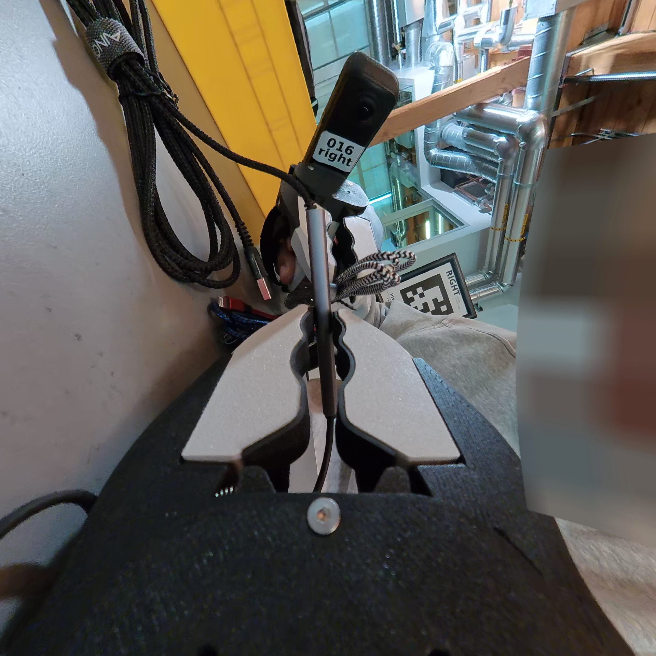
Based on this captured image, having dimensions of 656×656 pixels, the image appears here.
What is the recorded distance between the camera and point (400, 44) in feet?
13.719

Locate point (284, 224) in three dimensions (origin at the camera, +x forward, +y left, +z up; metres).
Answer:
(0.220, 0.035, 0.083)

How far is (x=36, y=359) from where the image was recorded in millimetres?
66

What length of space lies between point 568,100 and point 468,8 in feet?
6.506

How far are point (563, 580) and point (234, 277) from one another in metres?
0.180

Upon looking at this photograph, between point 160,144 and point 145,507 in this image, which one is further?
point 160,144

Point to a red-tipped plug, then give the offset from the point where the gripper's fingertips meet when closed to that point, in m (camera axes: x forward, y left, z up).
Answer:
(262, 287), offset (0.064, 0.048, 0.021)

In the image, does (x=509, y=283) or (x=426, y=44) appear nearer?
(x=509, y=283)

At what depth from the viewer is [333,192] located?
237 mm

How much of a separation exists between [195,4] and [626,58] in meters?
3.082

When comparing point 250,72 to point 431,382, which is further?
point 250,72

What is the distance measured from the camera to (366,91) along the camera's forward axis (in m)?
0.199

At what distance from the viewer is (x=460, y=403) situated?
0.076m

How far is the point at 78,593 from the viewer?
1.74 inches

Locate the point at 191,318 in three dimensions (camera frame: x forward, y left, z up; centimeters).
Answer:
(13.4, 6.7, 0.4)

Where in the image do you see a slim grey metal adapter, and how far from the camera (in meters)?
(319,284), 0.130 meters

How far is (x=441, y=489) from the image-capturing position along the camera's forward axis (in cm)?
5.7

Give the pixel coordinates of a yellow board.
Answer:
(248, 89)

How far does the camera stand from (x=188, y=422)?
7.2 cm

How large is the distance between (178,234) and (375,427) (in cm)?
14.3
